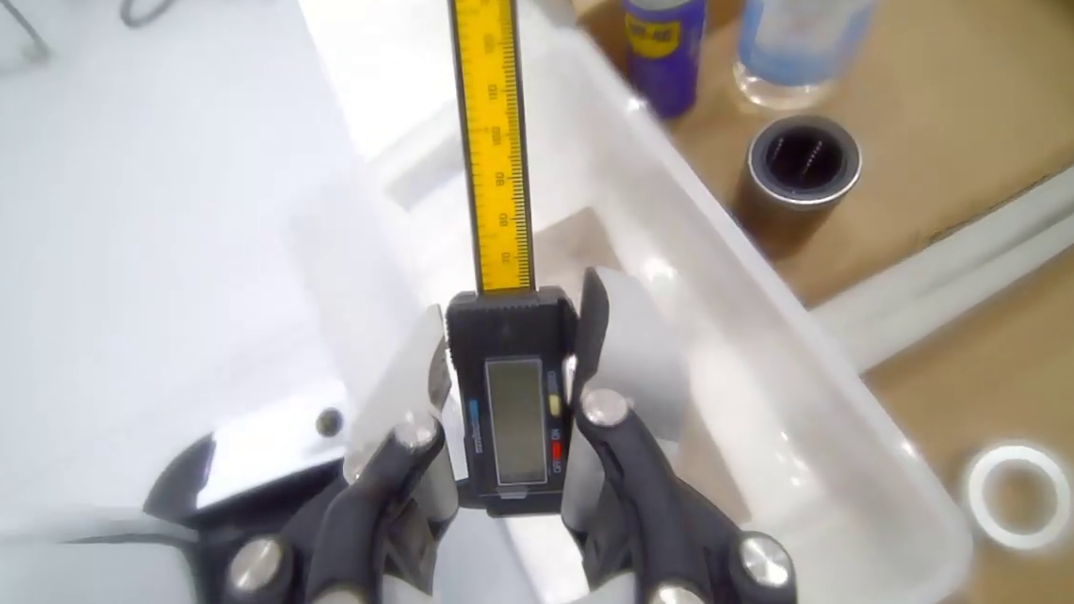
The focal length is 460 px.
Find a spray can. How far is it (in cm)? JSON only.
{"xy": [665, 26], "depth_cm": 23.4}
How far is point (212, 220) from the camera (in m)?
1.498
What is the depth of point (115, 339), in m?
1.480
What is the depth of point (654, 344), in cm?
9.7
